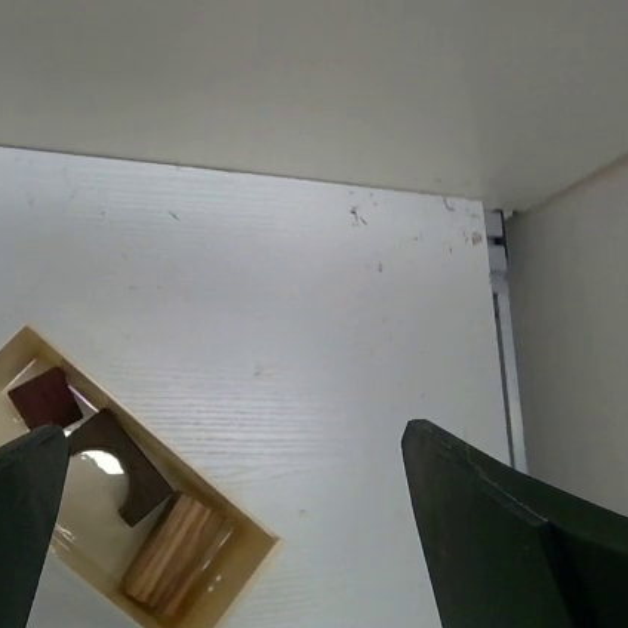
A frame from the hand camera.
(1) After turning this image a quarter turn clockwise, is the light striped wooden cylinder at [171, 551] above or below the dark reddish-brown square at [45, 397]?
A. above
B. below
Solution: B. below
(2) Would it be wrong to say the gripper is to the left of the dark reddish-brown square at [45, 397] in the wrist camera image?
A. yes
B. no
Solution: A. yes
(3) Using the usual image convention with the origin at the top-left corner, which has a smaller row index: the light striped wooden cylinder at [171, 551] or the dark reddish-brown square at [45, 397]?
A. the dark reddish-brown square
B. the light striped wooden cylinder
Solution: A. the dark reddish-brown square
